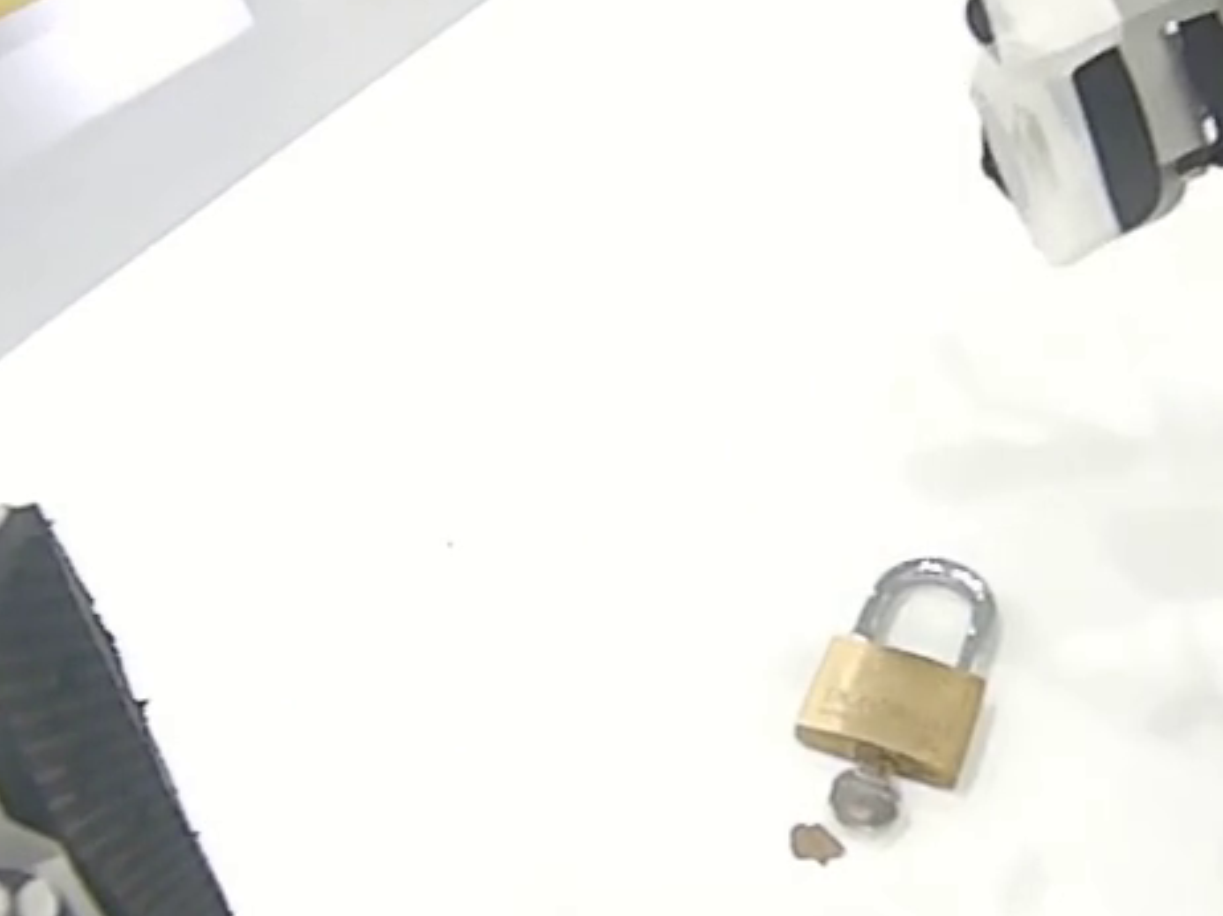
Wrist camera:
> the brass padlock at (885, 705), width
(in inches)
About 1.6 in, judging by the image.
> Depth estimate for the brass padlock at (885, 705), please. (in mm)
The brass padlock at (885, 705) sits about 336 mm away.
